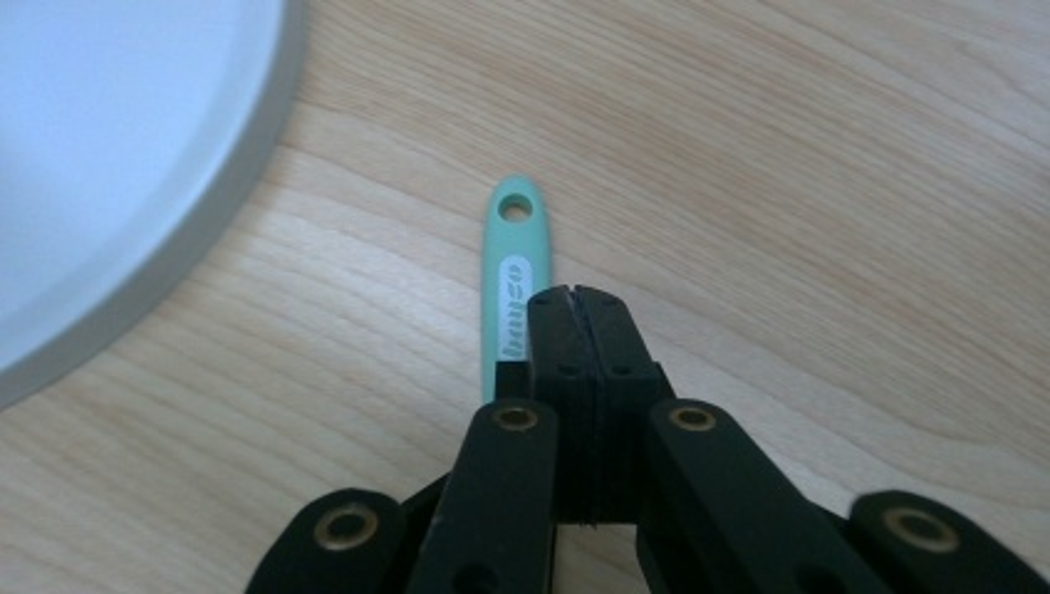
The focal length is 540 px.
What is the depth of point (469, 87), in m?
0.140
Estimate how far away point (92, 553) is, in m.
0.109
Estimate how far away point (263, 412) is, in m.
0.117
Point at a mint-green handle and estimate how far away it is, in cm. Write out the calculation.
Pixel: (516, 253)
Edges: (484, 289), (546, 289)
Size in the image = 546 - 484 = 62 px
Actual size: about 1.4 cm
Depth = focal length * actual size / size in the image = 540 * 1.4 / 62 = 12.2 cm
